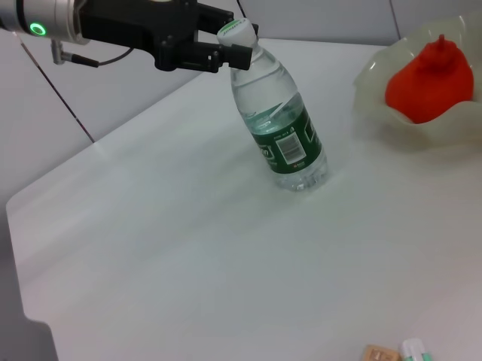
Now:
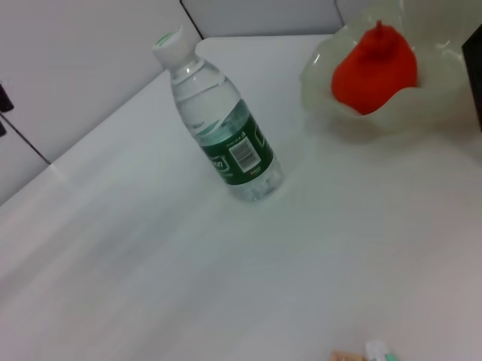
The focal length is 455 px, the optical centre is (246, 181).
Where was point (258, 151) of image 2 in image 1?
[305, 146]
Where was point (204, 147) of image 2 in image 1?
[254, 135]
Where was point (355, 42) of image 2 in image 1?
[412, 54]
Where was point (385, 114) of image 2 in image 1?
[438, 125]
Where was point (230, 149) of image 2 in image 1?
[276, 141]
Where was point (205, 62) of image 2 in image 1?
[264, 53]
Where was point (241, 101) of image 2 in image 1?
[297, 94]
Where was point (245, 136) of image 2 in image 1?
[293, 131]
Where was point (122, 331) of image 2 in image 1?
[152, 302]
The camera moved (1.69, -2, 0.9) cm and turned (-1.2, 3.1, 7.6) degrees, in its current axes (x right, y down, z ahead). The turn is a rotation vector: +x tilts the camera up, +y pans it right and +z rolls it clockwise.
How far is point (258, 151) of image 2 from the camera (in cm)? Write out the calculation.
Same point in image 1: (305, 146)
Lens distortion: small
Without the rotation = (305, 146) rotated by (1.2, -3.1, -7.6) degrees = (275, 131)
Shift in y = 131 - 151 = -20 px
Pixels from centre = 131 - 181 = -50 px
Depth = (focal length * move down - pixels from centre * move ahead) / shift = (455 * (-2) - (-50) * 0.9) / (-20) = (-910 - (-45)) / (-20) = -865 / (-20) = 43.2 cm
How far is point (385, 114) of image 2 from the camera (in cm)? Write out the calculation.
Same point in image 1: (438, 125)
Lens distortion: small
Without the rotation = (438, 125) rotated by (1.2, -3.1, -7.6) degrees = (401, 94)
Shift in y = 94 - 114 = -20 px
Pixels from centre = 94 - 181 = -87 px
Depth = (focal length * move down - pixels from centre * move ahead) / shift = (455 * (-2) - (-87) * 0.9) / (-20) = (-910 - (-78.3)) / (-20) = -831.7 / (-20) = 41.6 cm
